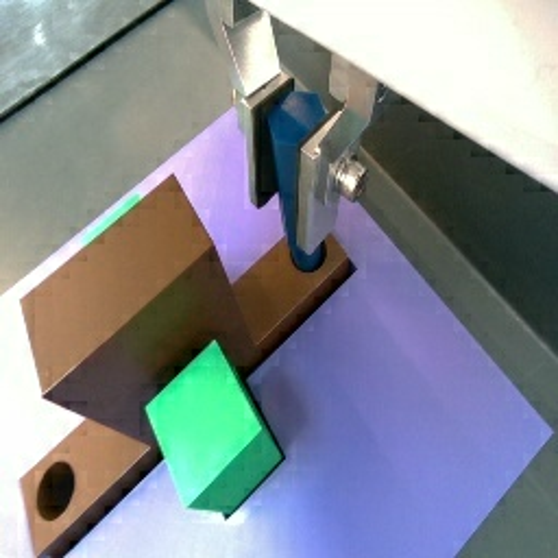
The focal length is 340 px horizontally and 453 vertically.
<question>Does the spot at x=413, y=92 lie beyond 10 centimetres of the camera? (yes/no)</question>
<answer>no</answer>
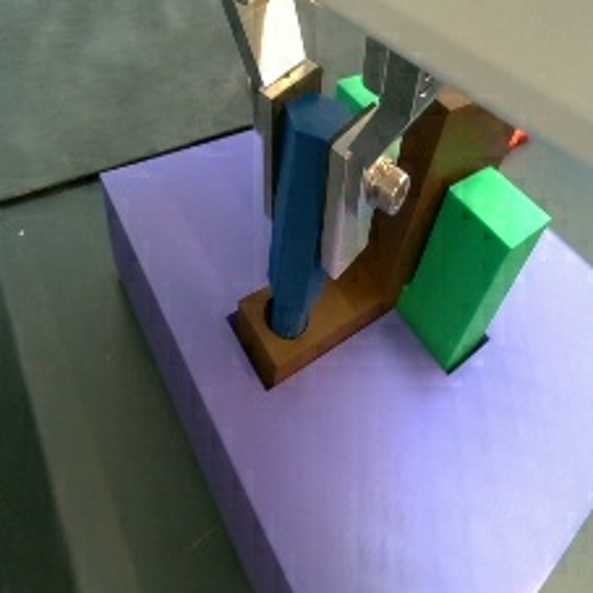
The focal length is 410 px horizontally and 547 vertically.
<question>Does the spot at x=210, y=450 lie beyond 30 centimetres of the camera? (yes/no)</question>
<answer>no</answer>
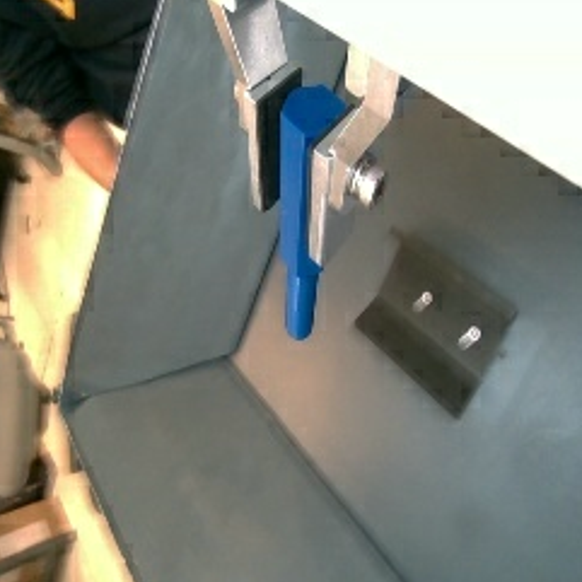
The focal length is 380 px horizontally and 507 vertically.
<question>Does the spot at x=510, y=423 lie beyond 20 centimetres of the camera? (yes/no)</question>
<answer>yes</answer>
